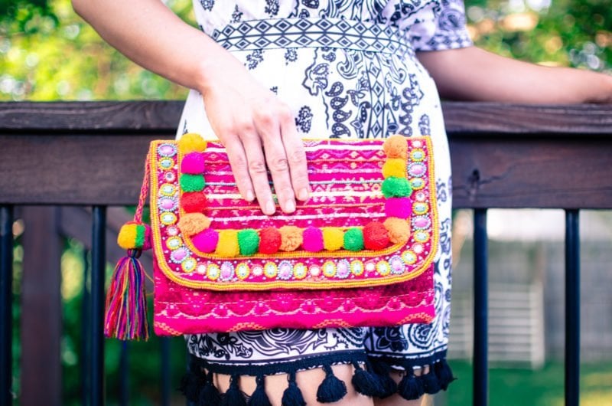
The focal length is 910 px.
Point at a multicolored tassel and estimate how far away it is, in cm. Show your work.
Pixel: (127, 301)
Opposite edges: (125, 339), (129, 250)
Size in the image = √((129 - 125)² + (339 - 250)²) = 89 px
Physical size ≈ 9.3 cm
Distance from the camera = focal length × physical size / size in the image = 910 × 9.3 / 89 = 95.1 cm
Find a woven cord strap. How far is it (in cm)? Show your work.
Pixel: (143, 191)
Opposite edges: (138, 222), (150, 153)
Size in the image = √((150 - 138)² + (222 - 153)²) = 70 px
Physical size ≈ 7.3 cm
Distance from the camera = focal length × physical size / size in the image = 910 × 7.3 / 70 = 94.9 cm
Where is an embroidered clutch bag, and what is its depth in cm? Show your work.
Pixel: (281, 251)
Opposite edges: (118, 265), (435, 224)
Size in the image = √((435 - 118)² + (265 - 224)²) = 320 px
Physical size ≈ 31.7 cm
Distance from the camera = focal length × physical size / size in the image = 910 × 31.7 / 320 = 90.1 cm
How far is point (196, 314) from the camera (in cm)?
88.6
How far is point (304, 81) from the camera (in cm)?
93.5
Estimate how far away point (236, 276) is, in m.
0.893
